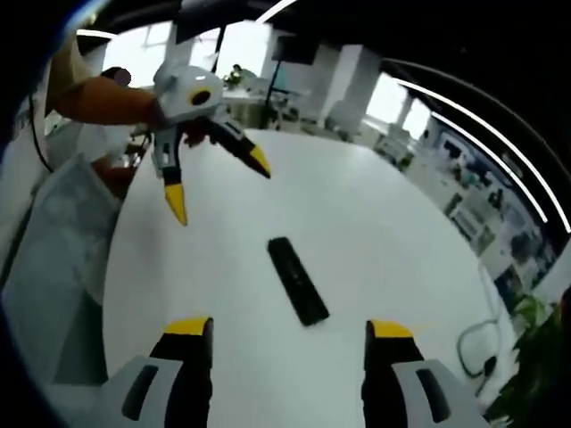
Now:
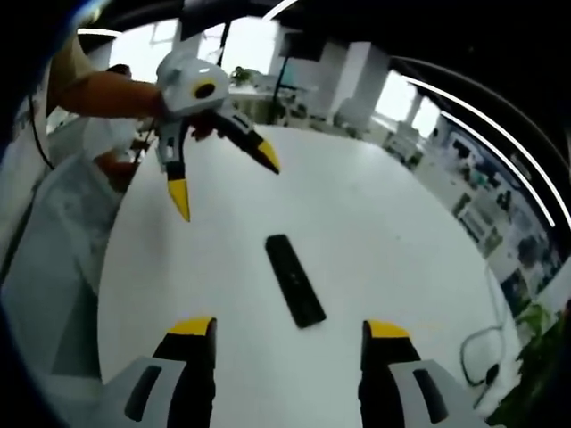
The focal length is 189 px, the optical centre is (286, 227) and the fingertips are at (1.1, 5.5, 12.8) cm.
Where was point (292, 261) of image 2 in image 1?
[294, 263]
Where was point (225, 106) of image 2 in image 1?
[218, 113]
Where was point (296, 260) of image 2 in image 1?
[298, 262]
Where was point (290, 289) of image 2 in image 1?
[294, 289]
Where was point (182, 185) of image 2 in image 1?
[179, 189]
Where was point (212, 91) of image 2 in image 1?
[208, 98]
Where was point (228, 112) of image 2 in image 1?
[221, 119]
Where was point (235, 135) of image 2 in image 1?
[228, 141]
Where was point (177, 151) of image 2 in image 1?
[173, 156]
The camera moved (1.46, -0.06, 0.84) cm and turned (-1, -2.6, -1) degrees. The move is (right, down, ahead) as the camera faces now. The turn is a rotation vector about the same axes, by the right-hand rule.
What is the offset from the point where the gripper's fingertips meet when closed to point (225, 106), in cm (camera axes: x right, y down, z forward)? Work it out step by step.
Same point in image 1: (218, 113)
Lens distortion: too large to triangulate
Depth by eye ≈ 20.3 cm
Right of the camera ≈ -8.0 cm
Down from the camera ≈ -16.0 cm
Offset = (right, down, depth) - fingertips = (-8.0, -16.0, 20.3) - (1.1, 5.5, 12.8) = (-9.1, -21.5, 7.5) cm
If I closed now, would that point be between the fingertips? no
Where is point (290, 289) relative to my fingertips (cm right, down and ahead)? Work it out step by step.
Same point in image 1: (294, 289)
Lens distortion: small
With the camera's turn undone = (294, 289) rotated by (1, 2.6, 1) degrees = (301, 286)
Disparity in x = 301 - 290 = 11 px
Pixels from centre = 301 - 286 = 15 px
Depth = (focal length * move right - pixels from centre * move ahead) / disparity = (189 * 1.46 - 15 * 0.84) / 11 = (275.94 - 12.6) / 11 = 263.34 / 11 = 23.9 cm
Right of the camera ≈ 0.6 cm
Down from the camera ≈ 8.1 cm
Offset = (right, down, depth) - fingertips = (0.6, 8.1, 23.9) - (1.1, 5.5, 12.8) = (-0.5, 2.6, 11.1) cm
If I closed now, would that point be between the fingertips? no
